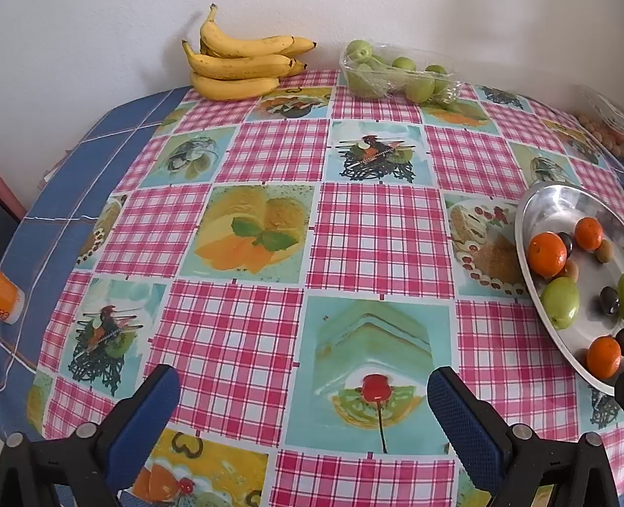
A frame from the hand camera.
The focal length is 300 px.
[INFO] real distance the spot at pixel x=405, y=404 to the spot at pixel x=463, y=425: 11.9cm
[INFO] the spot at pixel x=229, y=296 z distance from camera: 24.0cm
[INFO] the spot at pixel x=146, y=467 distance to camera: 15.8cm
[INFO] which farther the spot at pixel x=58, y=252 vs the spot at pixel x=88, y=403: the spot at pixel x=58, y=252
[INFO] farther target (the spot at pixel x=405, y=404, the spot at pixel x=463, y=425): the spot at pixel x=405, y=404
